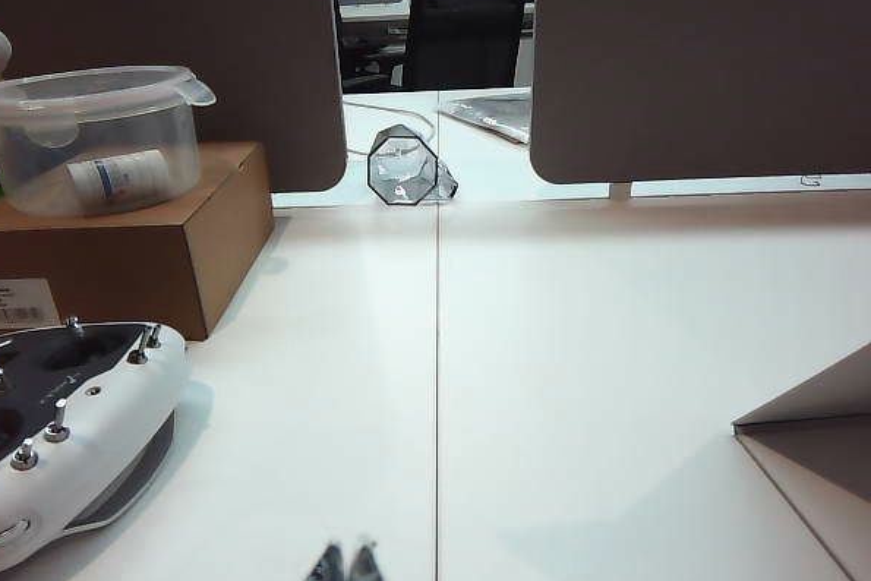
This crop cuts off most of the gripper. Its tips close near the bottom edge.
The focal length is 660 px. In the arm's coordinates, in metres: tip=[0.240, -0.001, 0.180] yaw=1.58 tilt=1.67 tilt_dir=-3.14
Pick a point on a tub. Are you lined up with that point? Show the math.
Tub: at (88, 138)
Spot straight below the gripper: below the picture
Offset right in the picture ≈ -0.214 m
Offset up in the picture ≈ 0.385 m
Picture right, in the arm's axes = (cos(yaw), sin(yaw)) = (cos(1.58), sin(1.58)) = (-0.009, 1.000)
Picture up, in the arm's axes = (-sin(yaw), cos(yaw)) = (-1.000, -0.009)
Move = offset right * picture right + offset up * picture up = -0.214 * (-0.009, 1.000) + 0.385 * (-1.000, -0.009) = (-0.383, -0.217) m
Target = tip + move = (0.240, -0.001) + (-0.383, -0.217) = (-0.143, -0.218) m
Length of the move = sqrt((-0.383)^2 + (-0.217)^2) = 0.440 m
Lined up (within 0.02 m)? 0.440 >= 0.02, so no
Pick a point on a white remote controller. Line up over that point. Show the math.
White remote controller: at (46, 436)
Spot straight below the gripper: below the picture
Offset right in the picture ≈ -0.154 m
Offset up in the picture ≈ 0.169 m
Picture right, in the arm's axes = (cos(yaw), sin(yaw)) = (cos(1.58), sin(1.58)) = (-0.009, 1.000)
Picture up, in the arm's axes = (-sin(yaw), cos(yaw)) = (-1.000, -0.009)
Move = offset right * picture right + offset up * picture up = -0.154 * (-0.009, 1.000) + 0.169 * (-1.000, -0.009) = (-0.168, -0.156) m
Target = tip + move = (0.240, -0.001) + (-0.168, -0.156) = (0.072, -0.157) m
Length of the move = sqrt((-0.168)^2 + (-0.156)^2) = 0.229 m
Lined up before moving (within 0.02 m)? 0.229 >= 0.02, so no
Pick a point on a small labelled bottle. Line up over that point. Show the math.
Small labelled bottle: at (119, 180)
Spot straight below the gripper: below the picture
Offset right in the picture ≈ -0.201 m
Offset up in the picture ≈ 0.389 m
Picture right, in the arm's axes = (cos(yaw), sin(yaw)) = (cos(1.58), sin(1.58)) = (-0.009, 1.000)
Picture up, in the arm's axes = (-sin(yaw), cos(yaw)) = (-1.000, -0.009)
Move = offset right * picture right + offset up * picture up = -0.201 * (-0.009, 1.000) + 0.389 * (-1.000, -0.009) = (-0.387, -0.205) m
Target = tip + move = (0.240, -0.001) + (-0.387, -0.205) = (-0.147, -0.206) m
Length of the move = sqrt((-0.387)^2 + (-0.205)^2) = 0.438 m
Lined up before moving (within 0.02 m)? 0.438 >= 0.02, so no
